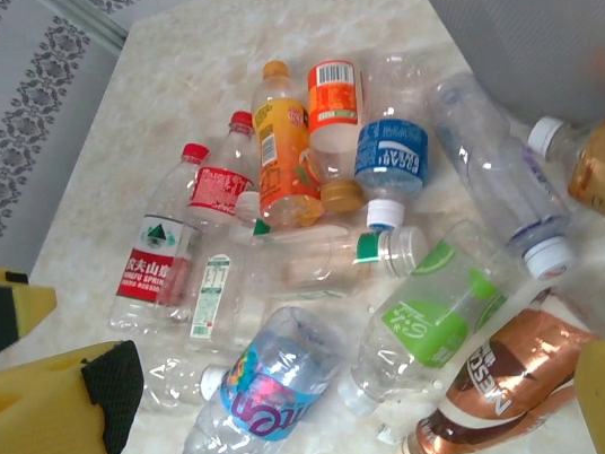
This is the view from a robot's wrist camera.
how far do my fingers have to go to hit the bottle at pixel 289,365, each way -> Should be 50 mm left, 186 mm down and 175 mm forward.
